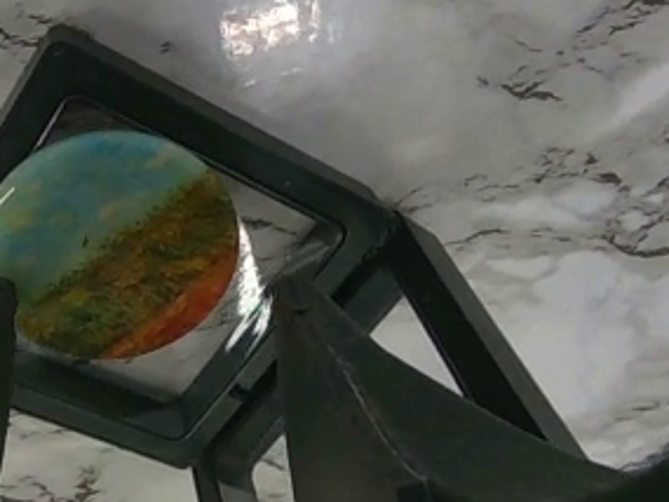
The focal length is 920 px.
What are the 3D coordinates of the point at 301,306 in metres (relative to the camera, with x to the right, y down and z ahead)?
(-0.005, 0.007, 0.128)

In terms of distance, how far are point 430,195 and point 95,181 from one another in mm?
72

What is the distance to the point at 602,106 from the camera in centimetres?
18.0

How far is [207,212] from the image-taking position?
0.139 metres

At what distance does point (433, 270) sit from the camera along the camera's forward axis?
0.530ft

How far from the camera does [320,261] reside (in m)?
0.174

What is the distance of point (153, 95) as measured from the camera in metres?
0.145

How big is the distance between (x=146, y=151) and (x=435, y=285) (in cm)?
5.5

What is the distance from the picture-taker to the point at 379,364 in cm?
10.7

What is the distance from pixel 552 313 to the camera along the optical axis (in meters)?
0.207

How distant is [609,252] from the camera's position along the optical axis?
202 millimetres

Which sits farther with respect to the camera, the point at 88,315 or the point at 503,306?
the point at 503,306

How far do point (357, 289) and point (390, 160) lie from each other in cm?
2.5

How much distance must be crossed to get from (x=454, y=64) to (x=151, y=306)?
68 mm

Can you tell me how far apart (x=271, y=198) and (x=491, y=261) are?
0.176 feet

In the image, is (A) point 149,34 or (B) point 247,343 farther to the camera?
(B) point 247,343

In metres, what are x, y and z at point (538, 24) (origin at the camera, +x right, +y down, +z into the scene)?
(0.035, -0.040, 0.166)

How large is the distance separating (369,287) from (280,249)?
0.019 metres

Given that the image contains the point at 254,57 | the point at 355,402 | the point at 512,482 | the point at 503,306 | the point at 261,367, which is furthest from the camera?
the point at 503,306

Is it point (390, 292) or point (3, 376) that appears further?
point (390, 292)

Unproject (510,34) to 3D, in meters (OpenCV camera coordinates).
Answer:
(0.030, -0.038, 0.166)

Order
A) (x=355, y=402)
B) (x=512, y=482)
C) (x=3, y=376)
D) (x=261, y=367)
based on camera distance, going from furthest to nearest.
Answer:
1. (x=261, y=367)
2. (x=3, y=376)
3. (x=355, y=402)
4. (x=512, y=482)

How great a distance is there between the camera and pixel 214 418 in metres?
0.183
